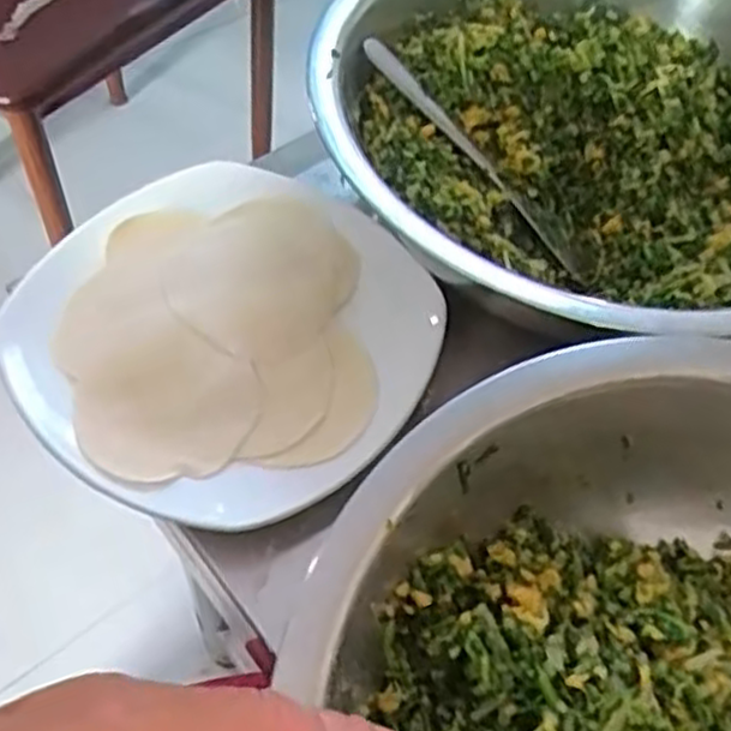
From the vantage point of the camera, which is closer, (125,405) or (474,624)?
(474,624)

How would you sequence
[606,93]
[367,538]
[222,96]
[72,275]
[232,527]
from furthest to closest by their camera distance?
[222,96] > [606,93] > [72,275] > [232,527] > [367,538]

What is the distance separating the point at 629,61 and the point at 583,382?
0.743 ft

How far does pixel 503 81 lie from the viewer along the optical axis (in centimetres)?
44.2

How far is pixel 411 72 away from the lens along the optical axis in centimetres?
43.9

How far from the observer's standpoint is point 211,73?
4.412 feet

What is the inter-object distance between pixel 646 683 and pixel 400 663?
3.14 inches

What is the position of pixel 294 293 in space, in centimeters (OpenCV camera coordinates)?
(-3.3, -3.3, 38.9)

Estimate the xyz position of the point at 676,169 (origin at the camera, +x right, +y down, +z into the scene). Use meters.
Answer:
(0.157, -0.099, 0.427)

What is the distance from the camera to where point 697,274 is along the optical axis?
384 mm

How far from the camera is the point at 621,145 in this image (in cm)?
43.1

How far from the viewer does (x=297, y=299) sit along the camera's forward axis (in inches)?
15.30

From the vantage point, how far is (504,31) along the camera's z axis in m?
0.447

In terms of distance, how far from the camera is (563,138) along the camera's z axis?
44.4 cm

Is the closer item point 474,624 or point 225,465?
point 474,624

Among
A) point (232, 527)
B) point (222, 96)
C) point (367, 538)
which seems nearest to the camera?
point (367, 538)

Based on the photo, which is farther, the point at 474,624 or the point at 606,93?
the point at 606,93

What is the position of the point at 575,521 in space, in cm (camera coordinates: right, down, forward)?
(8.5, 6.2, 35.0)

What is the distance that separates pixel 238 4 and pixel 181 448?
1175mm

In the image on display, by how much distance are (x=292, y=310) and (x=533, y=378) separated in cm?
12.6

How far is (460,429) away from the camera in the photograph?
29.3cm

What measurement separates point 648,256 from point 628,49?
0.129 metres

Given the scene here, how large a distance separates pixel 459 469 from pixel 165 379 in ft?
0.458
